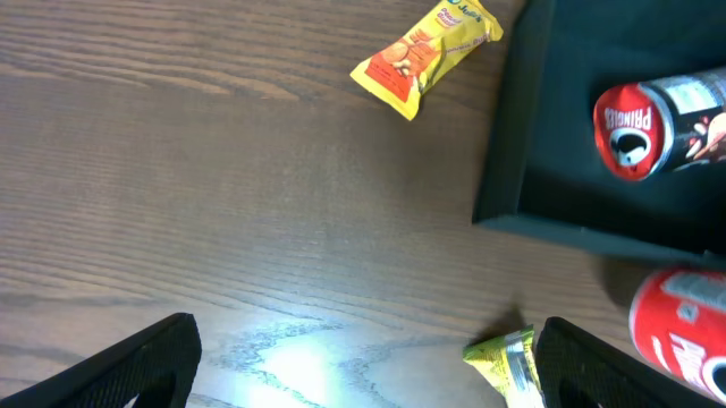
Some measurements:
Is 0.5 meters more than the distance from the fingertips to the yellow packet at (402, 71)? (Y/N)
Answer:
Y
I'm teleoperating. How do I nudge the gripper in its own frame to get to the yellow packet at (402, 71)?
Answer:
right: 0.028 meters, then up: 0.039 meters, then forward: 0.234 meters
